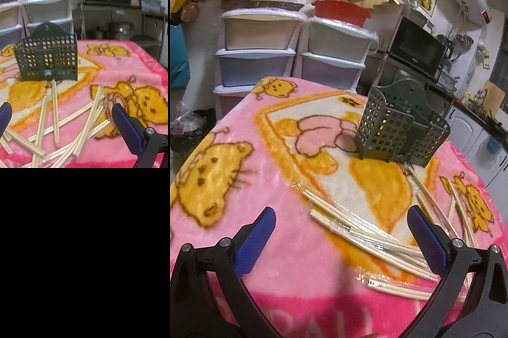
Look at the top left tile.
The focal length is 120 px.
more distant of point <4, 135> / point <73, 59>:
point <73, 59>
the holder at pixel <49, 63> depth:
12.8 inches
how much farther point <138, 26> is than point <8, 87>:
46.1 inches
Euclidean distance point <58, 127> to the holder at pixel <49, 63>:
7.2 inches
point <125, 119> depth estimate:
3.6 inches
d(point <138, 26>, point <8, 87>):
68.8 inches
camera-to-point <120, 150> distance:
7.1 inches
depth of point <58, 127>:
8.5 inches
